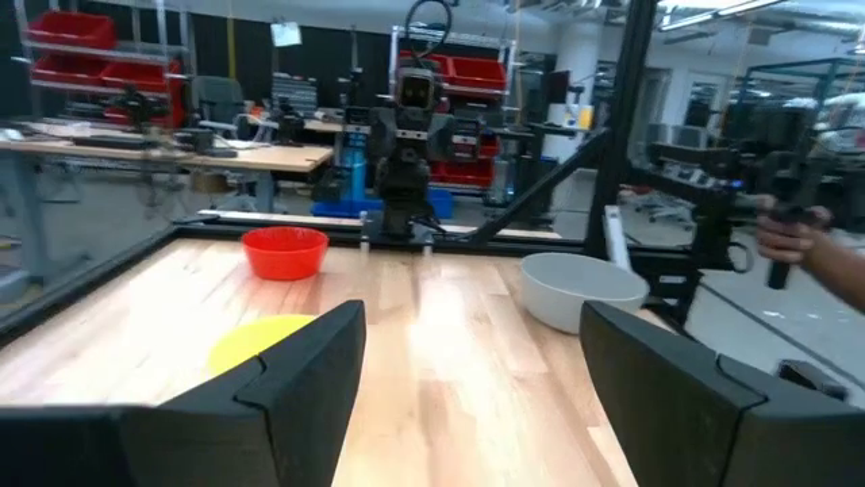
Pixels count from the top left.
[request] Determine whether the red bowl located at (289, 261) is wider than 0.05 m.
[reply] yes
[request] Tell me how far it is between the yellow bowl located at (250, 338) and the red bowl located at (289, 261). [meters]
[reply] 0.207 m
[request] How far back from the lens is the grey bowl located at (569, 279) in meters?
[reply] 0.636 m
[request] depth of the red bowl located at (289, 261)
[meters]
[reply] 0.572 m
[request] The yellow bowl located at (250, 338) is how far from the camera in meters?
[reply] 0.376 m
